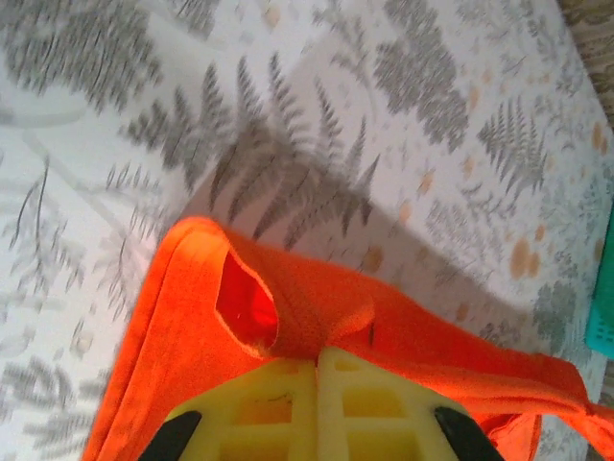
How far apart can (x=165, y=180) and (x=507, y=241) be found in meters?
0.348

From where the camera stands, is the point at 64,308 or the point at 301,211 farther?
the point at 301,211

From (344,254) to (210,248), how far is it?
9.8 centimetres

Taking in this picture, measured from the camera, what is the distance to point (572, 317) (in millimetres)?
543

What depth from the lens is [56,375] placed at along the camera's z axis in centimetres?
15.1

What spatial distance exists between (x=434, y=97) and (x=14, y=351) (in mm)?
293

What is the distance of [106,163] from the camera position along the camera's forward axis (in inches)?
6.06

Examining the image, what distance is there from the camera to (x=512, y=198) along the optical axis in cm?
38.5

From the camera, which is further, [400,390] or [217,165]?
[217,165]

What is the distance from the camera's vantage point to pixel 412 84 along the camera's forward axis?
26.7cm

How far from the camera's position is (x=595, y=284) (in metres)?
0.596

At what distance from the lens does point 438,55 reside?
0.928 ft

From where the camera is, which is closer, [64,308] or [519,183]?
[64,308]

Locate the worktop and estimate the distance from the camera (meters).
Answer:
(460, 125), 0.311 meters

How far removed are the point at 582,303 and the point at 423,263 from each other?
0.433 metres

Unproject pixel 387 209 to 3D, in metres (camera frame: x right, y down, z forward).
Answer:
(0.054, -0.015, 0.265)

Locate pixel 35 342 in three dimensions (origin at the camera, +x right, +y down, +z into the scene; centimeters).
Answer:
(-10.8, 4.4, 14.5)

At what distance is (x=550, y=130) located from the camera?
0.424m
